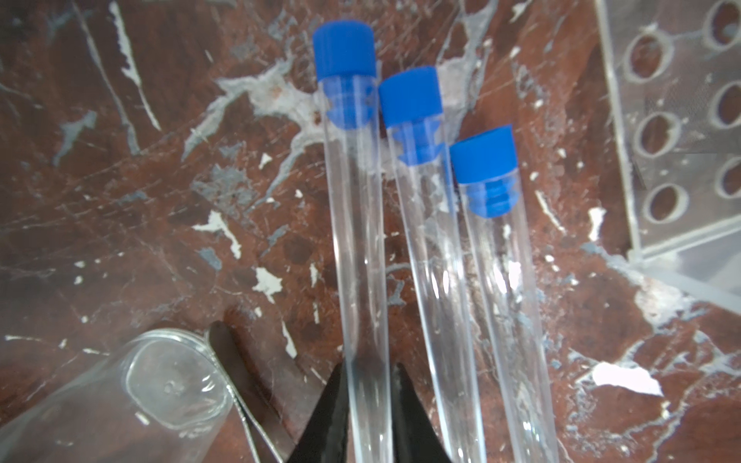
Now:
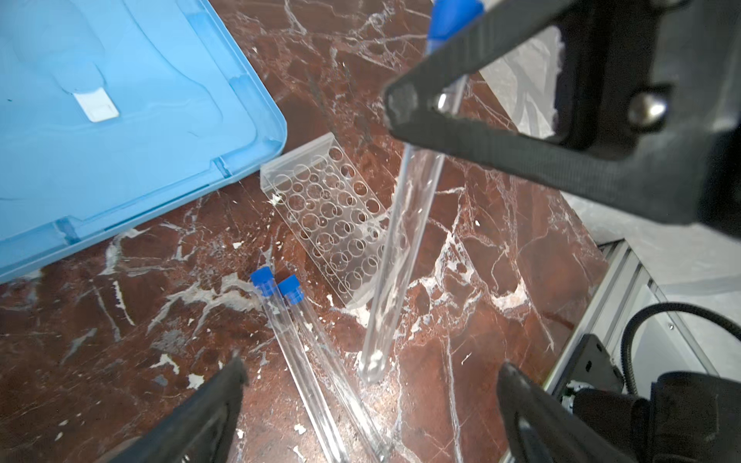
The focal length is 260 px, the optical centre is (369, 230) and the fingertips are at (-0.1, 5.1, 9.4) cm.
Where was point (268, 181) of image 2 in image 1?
out of view
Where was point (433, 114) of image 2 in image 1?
out of view
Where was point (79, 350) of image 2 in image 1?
[77, 150]
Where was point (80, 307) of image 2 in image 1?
[59, 51]
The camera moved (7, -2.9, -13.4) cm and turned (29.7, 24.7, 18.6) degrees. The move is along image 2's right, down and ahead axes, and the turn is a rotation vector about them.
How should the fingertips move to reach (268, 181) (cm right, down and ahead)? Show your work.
In image 1: out of view, so can't triangulate
Depth by eye ≈ 22.5 cm
Right of the camera ≈ -8.7 cm
Down from the camera ≈ -4.0 cm
Offset = (right, down, depth) - fingertips = (-8.7, -4.0, 22.5) - (-0.1, 5.1, 9.4) = (-8.6, -9.1, 13.1) cm
Between the fingers? no
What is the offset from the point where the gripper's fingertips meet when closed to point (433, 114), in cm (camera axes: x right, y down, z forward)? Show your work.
In image 1: out of view, so can't triangulate
Depth by eye ≈ 7.9 cm
Right of the camera ≈ 2.0 cm
Down from the camera ≈ -3.3 cm
Offset = (right, down, depth) - fingertips = (2.0, -3.3, 7.9) - (-0.1, 5.1, 9.4) = (2.1, -8.4, -1.5) cm
Between the fingers? no
